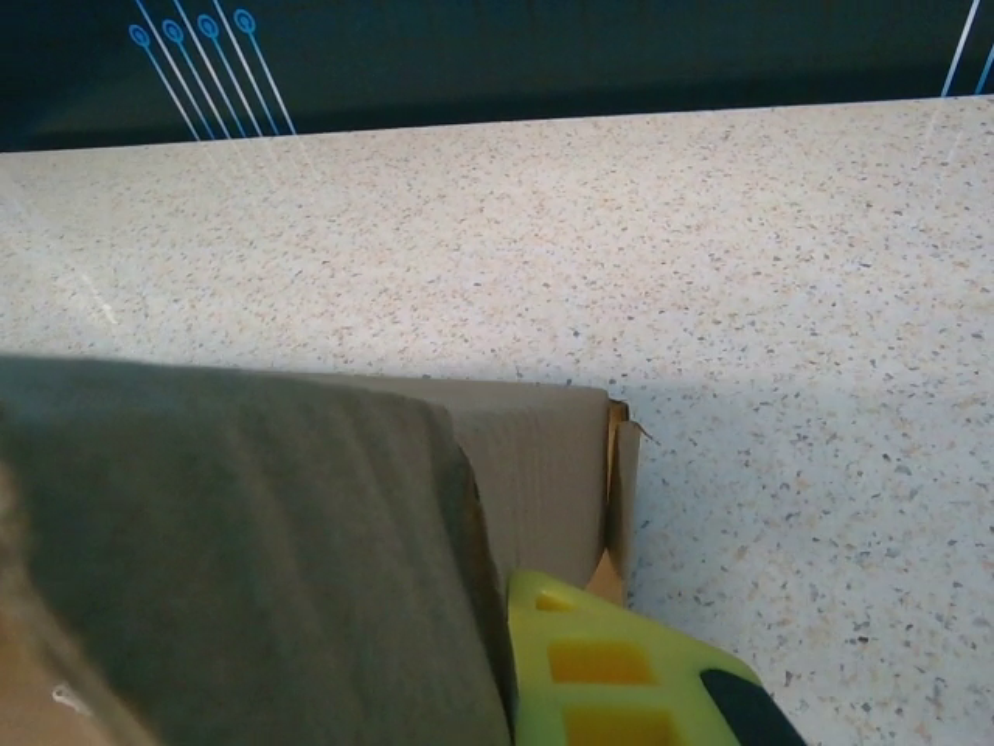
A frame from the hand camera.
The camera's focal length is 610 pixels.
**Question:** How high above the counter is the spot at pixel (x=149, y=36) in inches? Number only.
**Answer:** 3.3

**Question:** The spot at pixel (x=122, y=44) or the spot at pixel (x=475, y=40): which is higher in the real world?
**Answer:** spot at pixel (x=122, y=44)

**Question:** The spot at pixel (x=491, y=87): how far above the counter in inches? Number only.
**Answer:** 0.6

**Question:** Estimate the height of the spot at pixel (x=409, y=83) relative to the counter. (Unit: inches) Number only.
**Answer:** 1.0

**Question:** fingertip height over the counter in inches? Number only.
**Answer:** 5.1

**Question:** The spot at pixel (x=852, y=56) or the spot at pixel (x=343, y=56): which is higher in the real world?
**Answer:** spot at pixel (x=343, y=56)

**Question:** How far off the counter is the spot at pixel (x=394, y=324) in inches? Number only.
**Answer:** 0.0

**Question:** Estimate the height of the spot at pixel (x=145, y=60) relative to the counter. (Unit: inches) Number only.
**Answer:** 2.6

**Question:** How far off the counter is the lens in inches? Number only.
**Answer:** 8.7

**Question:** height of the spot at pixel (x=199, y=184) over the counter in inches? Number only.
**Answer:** 0.0

